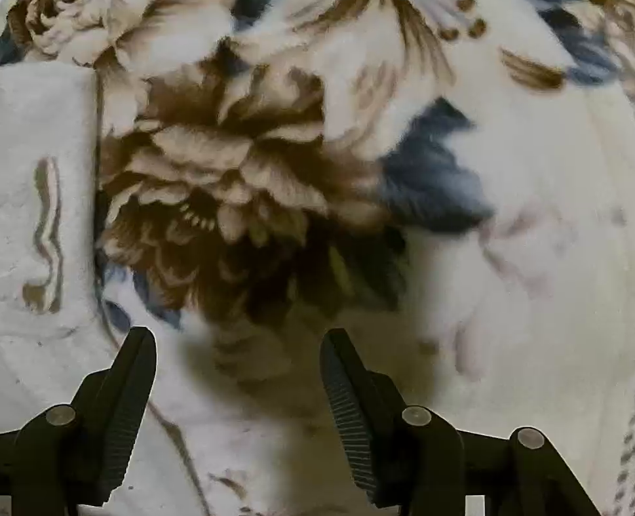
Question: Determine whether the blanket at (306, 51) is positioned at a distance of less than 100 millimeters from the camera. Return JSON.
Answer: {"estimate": false}

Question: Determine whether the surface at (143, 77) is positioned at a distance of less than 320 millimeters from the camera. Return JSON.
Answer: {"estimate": true}

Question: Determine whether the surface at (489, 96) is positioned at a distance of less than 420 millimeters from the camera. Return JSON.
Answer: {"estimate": true}

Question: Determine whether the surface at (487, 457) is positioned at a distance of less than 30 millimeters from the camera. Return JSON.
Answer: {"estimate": false}

